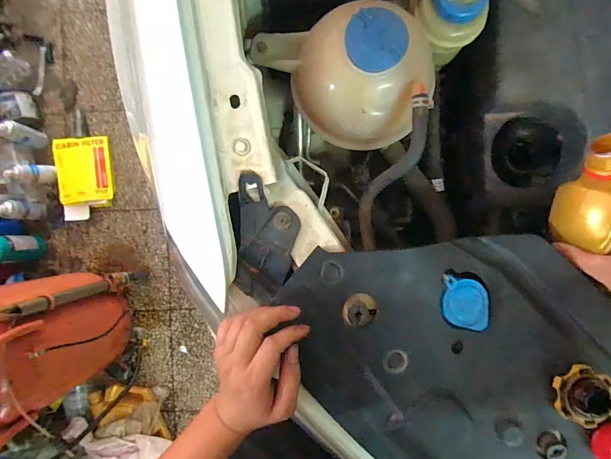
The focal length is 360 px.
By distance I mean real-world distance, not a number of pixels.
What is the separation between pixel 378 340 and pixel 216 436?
0.197 m

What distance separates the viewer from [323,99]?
15.89 inches

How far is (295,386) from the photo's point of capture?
0.353 meters

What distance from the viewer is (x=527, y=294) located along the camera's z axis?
40.0cm

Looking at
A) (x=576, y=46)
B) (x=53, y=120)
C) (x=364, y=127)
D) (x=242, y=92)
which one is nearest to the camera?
(x=242, y=92)

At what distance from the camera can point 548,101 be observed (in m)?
0.458

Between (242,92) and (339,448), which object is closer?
(242,92)

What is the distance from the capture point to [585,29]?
0.439m

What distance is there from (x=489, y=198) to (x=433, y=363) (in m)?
0.249

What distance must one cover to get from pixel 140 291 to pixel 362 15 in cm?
130.0

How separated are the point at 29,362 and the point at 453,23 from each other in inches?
45.22

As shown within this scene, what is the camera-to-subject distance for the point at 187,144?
416 millimetres

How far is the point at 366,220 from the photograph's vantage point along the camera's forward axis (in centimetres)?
41.7

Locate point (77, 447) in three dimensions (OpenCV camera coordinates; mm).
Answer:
(-775, 743, 1220)

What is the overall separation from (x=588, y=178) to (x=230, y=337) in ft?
1.373

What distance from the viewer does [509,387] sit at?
0.394m

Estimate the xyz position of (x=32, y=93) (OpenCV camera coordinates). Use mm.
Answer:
(-1056, -524, 1383)

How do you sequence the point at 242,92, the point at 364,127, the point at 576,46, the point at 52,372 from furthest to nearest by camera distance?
the point at 52,372
the point at 576,46
the point at 364,127
the point at 242,92

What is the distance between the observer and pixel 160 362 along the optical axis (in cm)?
136.6

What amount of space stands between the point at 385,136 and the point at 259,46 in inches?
7.26

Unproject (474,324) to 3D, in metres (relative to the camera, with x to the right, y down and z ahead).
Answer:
(0.182, 0.102, 0.384)

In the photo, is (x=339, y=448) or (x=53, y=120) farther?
(x=53, y=120)

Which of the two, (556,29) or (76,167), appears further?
(76,167)
